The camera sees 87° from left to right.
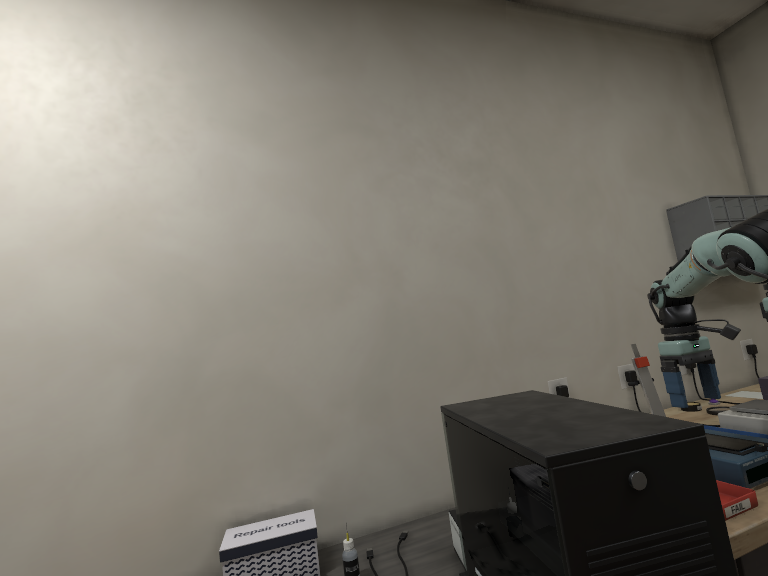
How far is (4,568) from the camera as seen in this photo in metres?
0.835

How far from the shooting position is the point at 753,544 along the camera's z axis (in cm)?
67.6

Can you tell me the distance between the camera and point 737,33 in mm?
1896

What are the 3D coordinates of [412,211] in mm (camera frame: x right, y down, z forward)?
(91, -246, 1289)

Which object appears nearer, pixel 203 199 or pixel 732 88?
pixel 203 199

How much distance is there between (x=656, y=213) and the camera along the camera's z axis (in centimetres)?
166.7

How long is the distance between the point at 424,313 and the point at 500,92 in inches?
35.35

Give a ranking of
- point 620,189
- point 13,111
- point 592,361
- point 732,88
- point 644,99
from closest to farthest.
point 13,111, point 592,361, point 620,189, point 644,99, point 732,88

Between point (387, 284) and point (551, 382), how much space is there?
661mm

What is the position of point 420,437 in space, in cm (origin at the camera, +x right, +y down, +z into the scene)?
(10.7, 43.8, 117.6)

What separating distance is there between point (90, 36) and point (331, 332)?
3.308 ft

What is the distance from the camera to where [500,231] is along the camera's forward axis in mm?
1390

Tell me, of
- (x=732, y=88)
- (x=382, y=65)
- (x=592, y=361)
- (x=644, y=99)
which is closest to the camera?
(x=382, y=65)

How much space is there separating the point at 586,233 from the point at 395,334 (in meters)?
0.870

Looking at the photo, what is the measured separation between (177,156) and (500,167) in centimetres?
103.8

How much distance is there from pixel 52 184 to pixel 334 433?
940mm

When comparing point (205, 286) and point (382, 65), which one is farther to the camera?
point (382, 65)

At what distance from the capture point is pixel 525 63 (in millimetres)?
1559

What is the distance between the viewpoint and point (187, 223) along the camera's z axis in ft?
3.479

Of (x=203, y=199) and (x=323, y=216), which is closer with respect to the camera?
(x=203, y=199)

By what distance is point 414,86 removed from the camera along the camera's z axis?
137.0 centimetres

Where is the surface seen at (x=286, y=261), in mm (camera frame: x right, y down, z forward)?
(-274, -75, 1130)

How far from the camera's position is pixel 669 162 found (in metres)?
1.747
